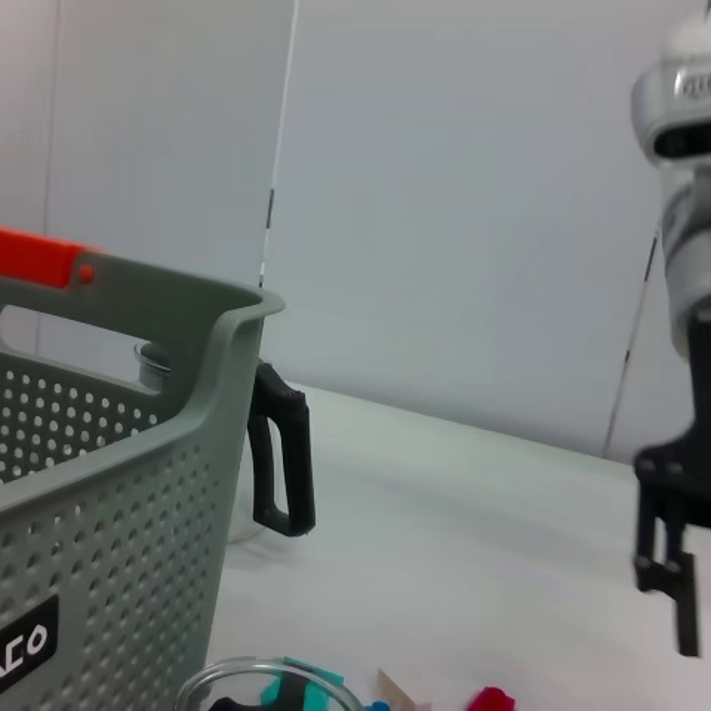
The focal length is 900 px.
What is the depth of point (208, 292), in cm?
41.3
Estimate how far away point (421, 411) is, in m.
0.97
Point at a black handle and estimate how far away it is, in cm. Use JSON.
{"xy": [279, 403], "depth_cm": 54.7}
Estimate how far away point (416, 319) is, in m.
0.95
